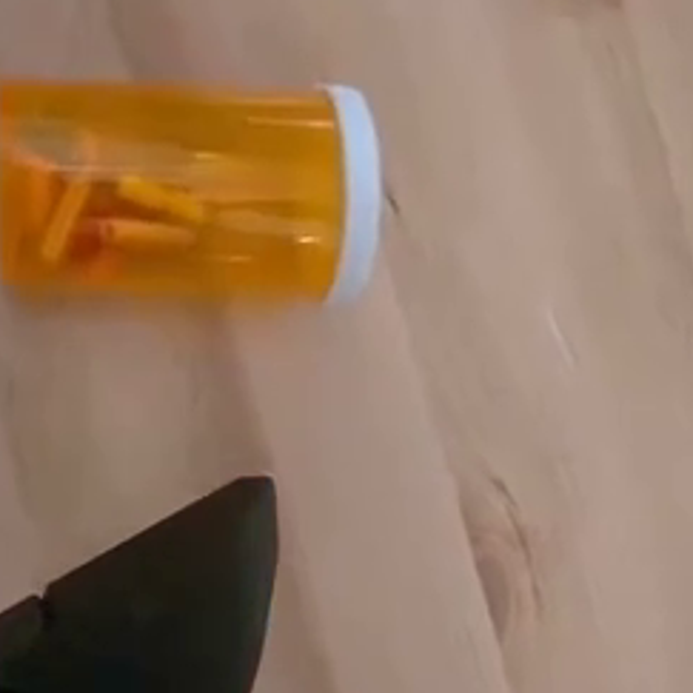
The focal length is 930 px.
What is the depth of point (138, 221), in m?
0.18
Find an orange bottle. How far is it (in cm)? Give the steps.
Position in the image: (189, 195)
Opposite edges: (186, 300), (191, 86)
Apparent size = sqrt((191 - 186)^2 + (300 - 86)^2) = 214 px
Physical size ≈ 4.2 cm
Distance = focal length * physical size / apparent size = 930 * 4.2 / 214 = 18.3 cm
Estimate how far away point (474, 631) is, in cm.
22.4
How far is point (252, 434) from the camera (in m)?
0.20
